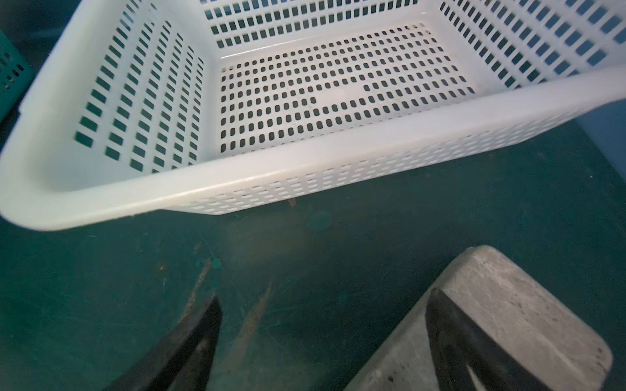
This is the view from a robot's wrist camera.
**Need to align with the grey block: what's my horizontal and vertical correction (mm)? Return JSON. Positive means right and up.**
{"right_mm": 104, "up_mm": -18}

**alignment move for the white basket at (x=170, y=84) (mm)? Return JSON. Count right and up as positive.**
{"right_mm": -119, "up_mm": 71}

**If we only count the gripper's forward direction, how far is the grey block from the fingertips (mm)? Return JSON.**
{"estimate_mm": 6}

